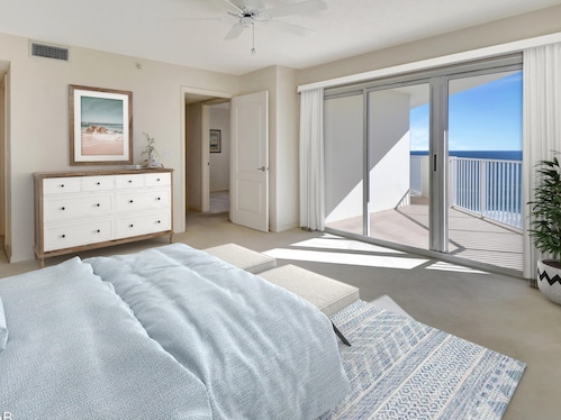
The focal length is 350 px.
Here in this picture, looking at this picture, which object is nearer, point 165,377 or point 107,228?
point 165,377

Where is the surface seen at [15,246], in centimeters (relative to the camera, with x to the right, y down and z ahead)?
(-305, 42, 409)

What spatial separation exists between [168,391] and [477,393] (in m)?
1.58

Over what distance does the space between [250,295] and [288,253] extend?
2.69 meters

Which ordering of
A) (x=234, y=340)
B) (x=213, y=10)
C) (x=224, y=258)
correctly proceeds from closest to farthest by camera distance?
(x=234, y=340) < (x=224, y=258) < (x=213, y=10)

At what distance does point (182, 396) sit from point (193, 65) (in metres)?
5.08

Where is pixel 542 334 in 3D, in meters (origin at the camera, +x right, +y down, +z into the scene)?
(1.77, 0.84, 2.42)

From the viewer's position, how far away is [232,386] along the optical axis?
1195mm

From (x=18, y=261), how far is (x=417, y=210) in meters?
5.24

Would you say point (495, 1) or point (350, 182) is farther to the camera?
point (350, 182)

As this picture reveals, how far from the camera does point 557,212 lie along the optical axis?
109 inches

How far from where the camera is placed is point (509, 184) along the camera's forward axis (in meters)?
4.80

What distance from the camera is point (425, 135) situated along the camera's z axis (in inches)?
167

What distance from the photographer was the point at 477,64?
3622 mm

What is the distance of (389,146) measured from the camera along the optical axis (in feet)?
17.8

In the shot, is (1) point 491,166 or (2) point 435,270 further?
(1) point 491,166

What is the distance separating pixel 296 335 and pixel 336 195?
14.6 ft

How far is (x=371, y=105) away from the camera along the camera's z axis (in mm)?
4989

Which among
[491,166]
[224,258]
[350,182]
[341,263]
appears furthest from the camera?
[350,182]

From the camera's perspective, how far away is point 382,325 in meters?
2.53

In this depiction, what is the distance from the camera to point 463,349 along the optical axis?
2216 millimetres

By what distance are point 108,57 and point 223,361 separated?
4.56m

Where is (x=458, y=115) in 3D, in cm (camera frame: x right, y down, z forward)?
(199, -107, 395)
